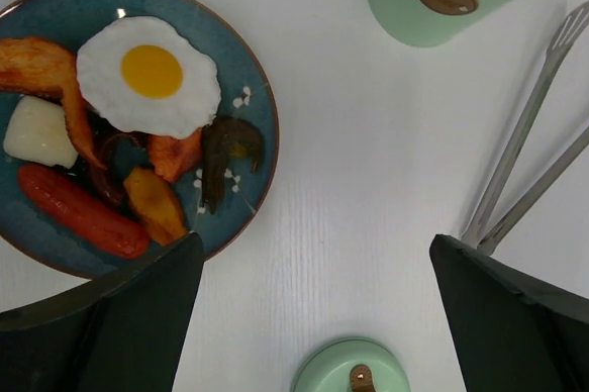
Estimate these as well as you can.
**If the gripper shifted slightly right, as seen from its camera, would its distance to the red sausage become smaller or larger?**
larger

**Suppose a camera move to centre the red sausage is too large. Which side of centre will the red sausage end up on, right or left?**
right

